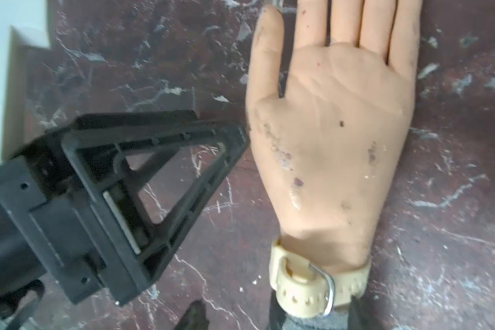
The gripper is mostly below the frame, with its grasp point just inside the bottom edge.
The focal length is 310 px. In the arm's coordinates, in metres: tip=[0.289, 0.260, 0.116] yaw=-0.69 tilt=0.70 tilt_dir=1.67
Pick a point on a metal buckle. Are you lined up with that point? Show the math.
Metal buckle: pixel (329, 280)
Spot straight below the gripper: (348, 250)
Offset right in the image ≈ -0.006 m
Offset up in the image ≈ -0.011 m
Image right, in the arm's axes = (cos(yaw), sin(yaw)) = (cos(-0.69), sin(-0.69)) = (0.771, -0.637)
Image up, in the arm's axes = (-sin(yaw), cos(yaw)) = (0.637, 0.771)
Move = offset right × image right + offset up × image up = -0.006 × (0.771, -0.637) + (-0.011) × (0.637, 0.771) = (-0.012, -0.005) m
Goal = tip + move = (0.289, 0.260) + (-0.012, -0.005) = (0.277, 0.255) m
Length of the move = √((-0.012)² + (-0.005)²) = 0.013 m
Lined up (within 0.02 m)? 0.013 < 0.02, so yes
